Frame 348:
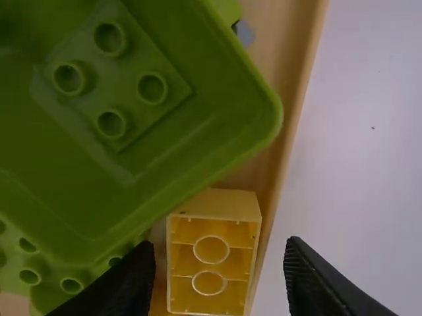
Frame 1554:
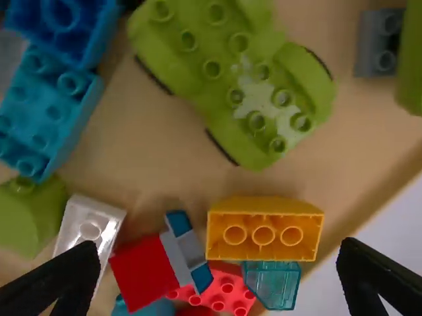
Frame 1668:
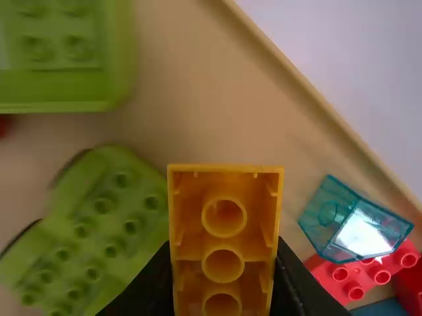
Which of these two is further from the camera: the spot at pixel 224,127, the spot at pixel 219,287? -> the spot at pixel 224,127
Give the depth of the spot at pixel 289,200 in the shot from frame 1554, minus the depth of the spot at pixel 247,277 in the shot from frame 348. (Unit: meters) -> 0.068 meters
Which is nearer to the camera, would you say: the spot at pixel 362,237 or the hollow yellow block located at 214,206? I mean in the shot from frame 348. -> the hollow yellow block located at 214,206
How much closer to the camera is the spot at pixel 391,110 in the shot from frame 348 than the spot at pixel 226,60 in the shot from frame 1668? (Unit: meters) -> 0.022 meters
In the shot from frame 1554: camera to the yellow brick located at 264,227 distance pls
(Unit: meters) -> about 0.155 meters
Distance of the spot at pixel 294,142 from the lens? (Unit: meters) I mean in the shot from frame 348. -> about 0.104 meters
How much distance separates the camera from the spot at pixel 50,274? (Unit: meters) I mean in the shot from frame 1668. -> about 0.126 meters
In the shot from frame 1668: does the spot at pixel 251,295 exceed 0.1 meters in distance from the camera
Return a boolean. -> false
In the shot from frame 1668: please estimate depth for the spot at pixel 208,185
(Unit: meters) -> about 0.084 meters
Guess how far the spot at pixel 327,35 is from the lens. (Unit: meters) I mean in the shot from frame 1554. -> about 0.137 meters
